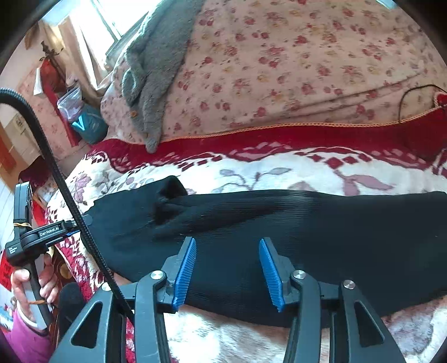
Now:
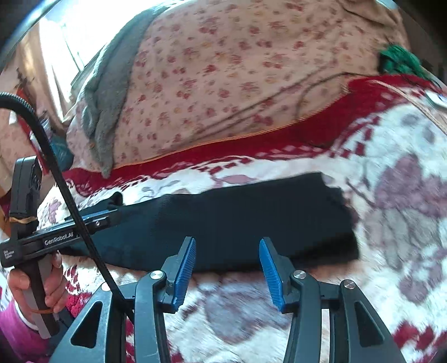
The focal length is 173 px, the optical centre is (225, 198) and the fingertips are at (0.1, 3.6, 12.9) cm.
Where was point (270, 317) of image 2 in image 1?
out of view
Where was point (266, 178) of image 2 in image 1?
[401, 189]
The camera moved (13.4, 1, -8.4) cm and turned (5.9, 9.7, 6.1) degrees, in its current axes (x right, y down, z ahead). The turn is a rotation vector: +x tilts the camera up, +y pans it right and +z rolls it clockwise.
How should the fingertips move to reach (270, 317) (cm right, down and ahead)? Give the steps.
In image 1: out of view, so can't triangulate
Estimated depth ≈ 12.2 cm
Right of the camera ≈ 4.0 cm
Down from the camera ≈ 10.5 cm
Offset = (right, down, depth) - fingertips = (4.0, 10.5, 12.2) - (0.1, 3.6, 12.9) = (3.9, 6.9, -0.7) cm
Would the fingertips close on that exact spot? no
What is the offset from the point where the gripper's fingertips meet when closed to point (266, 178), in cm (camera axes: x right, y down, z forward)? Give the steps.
In image 1: (401, 189)
Lens distortion: too large to triangulate
Estimated depth ≈ 25.2 cm
Right of the camera ≈ 6.2 cm
Down from the camera ≈ -2.9 cm
Offset = (right, down, depth) - fingertips = (6.2, -2.9, 25.2) - (0.1, 3.6, 12.9) = (6.1, -6.5, 12.3) cm
Would the fingertips close on that exact spot? no
